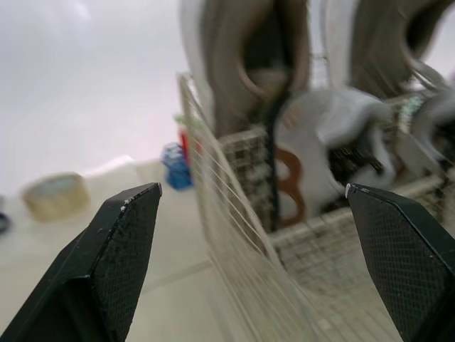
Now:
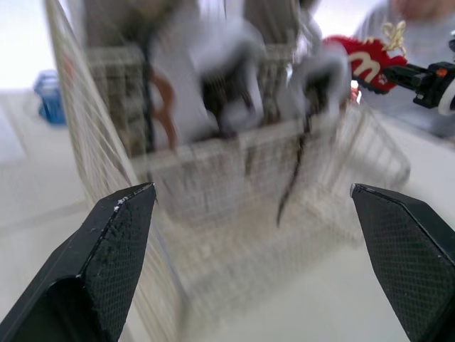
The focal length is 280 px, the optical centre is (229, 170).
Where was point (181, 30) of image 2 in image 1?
[305, 110]
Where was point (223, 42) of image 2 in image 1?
[348, 116]
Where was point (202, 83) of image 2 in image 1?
[328, 155]
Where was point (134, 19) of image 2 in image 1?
[257, 104]
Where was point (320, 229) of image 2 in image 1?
out of view
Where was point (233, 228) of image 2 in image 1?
[360, 292]
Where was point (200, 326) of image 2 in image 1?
out of view
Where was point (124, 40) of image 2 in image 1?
[249, 123]
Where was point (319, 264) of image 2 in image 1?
out of view
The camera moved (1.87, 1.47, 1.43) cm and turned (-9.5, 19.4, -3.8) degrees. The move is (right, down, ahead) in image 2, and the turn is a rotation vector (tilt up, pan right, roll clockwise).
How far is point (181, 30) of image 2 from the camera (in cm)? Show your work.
In image 1: (305, 110)
Lens distortion: small
Corrected for the turn = (305, 110) rotated by (9.5, -19.4, 3.8) degrees = (215, 64)
Shift in x = 215 − 181 = 34 px
Pixels from centre = 215 − 229 = -14 px
Depth = (focal length × move right − pixels from centre × move ahead) / shift = (280 × 1.87 − (-14) × 1.43) / 34 = (523.6 − (-20.02)) / 34 = 543.62 / 34 = 16.0 cm
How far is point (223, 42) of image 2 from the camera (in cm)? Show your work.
In image 1: (348, 116)
Lens distortion: small
Corrected for the turn = (348, 116) rotated by (9.5, -19.4, 3.8) degrees = (254, 77)
Shift in y = 77 − 42 = 35 px
Pixels from centre = 77 − 170 = -93 px
Depth = (focal length × move down − pixels from centre × move ahead) / shift = (280 × 1.47 − (-93) × 1.43) / 35 = (411.6 − (-132.99)) / 35 = 544.59 / 35 = 15.6 cm
